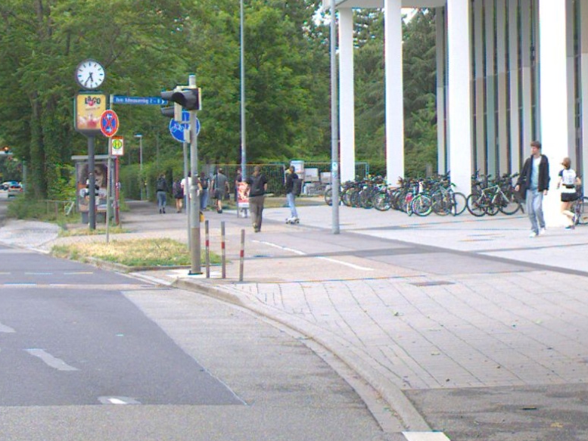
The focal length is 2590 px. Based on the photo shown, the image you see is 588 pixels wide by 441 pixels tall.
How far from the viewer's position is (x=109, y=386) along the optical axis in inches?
762

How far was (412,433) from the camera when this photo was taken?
15808 mm

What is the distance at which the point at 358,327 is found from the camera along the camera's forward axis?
26932 mm

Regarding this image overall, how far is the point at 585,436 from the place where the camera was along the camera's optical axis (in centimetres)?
1576

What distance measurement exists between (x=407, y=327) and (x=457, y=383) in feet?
23.5

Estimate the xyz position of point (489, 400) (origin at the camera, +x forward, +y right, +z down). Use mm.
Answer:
(17702, 1328, 1220)

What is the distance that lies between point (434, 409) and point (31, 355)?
653 centimetres

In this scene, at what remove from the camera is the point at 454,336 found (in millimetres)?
24366

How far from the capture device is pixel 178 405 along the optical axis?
17.7 metres

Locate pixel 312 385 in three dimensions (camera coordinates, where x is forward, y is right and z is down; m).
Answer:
(19.46, 0.13, 1.23)

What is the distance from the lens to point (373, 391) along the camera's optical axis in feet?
63.2

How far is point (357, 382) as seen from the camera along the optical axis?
19867 mm

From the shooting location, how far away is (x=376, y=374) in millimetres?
20814

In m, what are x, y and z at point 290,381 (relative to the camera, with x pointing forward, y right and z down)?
(19.92, -0.03, 1.23)
